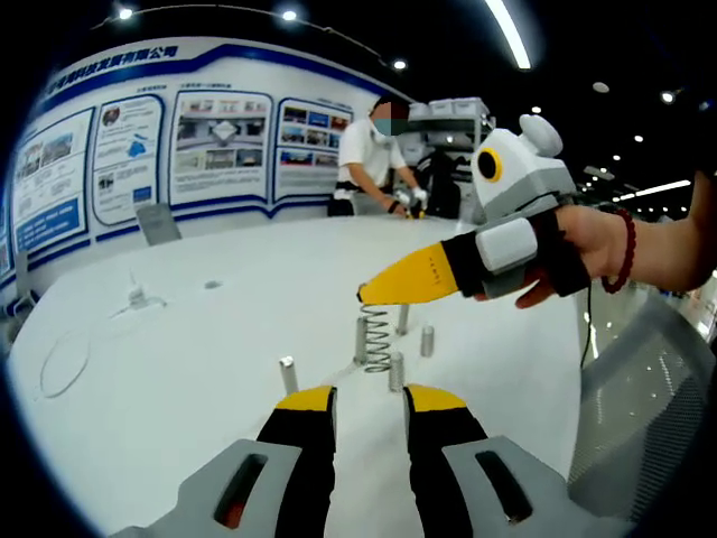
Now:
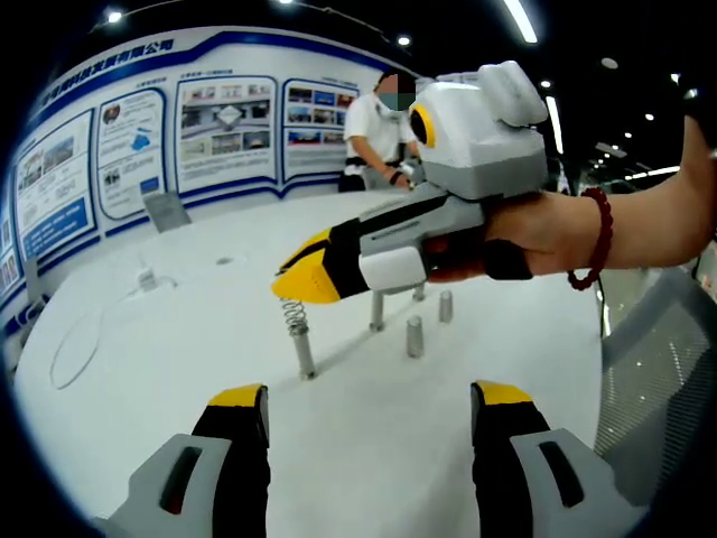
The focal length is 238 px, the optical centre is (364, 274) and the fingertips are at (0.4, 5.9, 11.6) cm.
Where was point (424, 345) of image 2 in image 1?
[405, 378]
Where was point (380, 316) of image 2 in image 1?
[363, 351]
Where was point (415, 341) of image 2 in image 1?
[396, 374]
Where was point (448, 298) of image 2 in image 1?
[430, 333]
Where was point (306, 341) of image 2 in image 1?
[292, 373]
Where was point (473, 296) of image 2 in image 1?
[456, 331]
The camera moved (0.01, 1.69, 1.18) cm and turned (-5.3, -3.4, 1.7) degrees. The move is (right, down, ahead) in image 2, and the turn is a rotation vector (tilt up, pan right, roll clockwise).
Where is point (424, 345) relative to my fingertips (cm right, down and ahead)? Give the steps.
In image 1: (405, 378)
Lens distortion: small
Corrected for the turn = (405, 378) rotated by (5.3, 3.4, -1.7) degrees = (421, 352)
Shift in y = 352 - 345 = 7 px, too small to triangulate
Depth by eye ≈ 23.2 cm
Right of the camera ≈ 6.1 cm
Down from the camera ≈ 7.3 cm
Offset = (right, down, depth) - fingertips = (6.1, 7.3, 23.2) - (0.4, 5.9, 11.6) = (5.7, 1.4, 11.6) cm
If I closed now, would that point be between the fingertips? no
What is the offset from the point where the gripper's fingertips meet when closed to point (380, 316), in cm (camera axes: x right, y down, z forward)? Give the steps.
In image 1: (363, 351)
Lens distortion: too large to triangulate
Depth by eye ≈ 24.7 cm
Right of the camera = (x - centre x) × depth / focal length = (380 - 364) × 24.7 / 238 = 1.7 cm
Down from the camera = (y - centre y) × depth / focal length = (316 - 274) × 24.7 / 238 = 4.4 cm
Offset = (right, down, depth) - fingertips = (1.7, 4.4, 24.7) - (0.4, 5.9, 11.6) = (1.3, -1.5, 13.1) cm
If I closed now, would that point be between the fingertips? no
